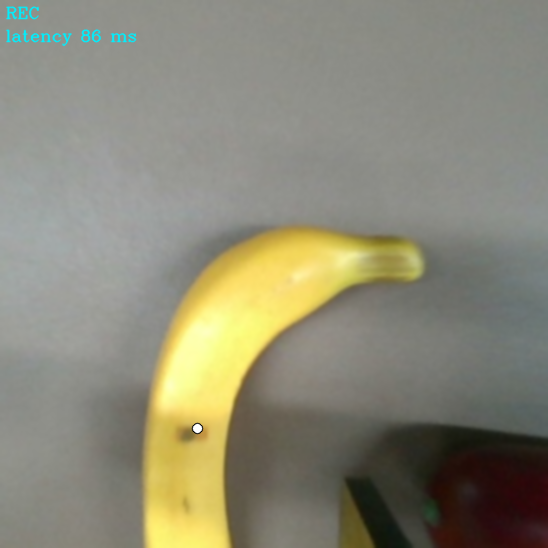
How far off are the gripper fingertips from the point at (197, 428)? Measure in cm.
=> 7.3
